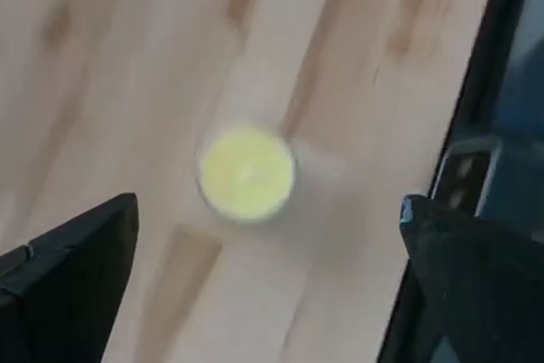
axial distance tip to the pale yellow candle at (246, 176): 9.4 cm
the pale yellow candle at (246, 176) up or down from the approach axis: down
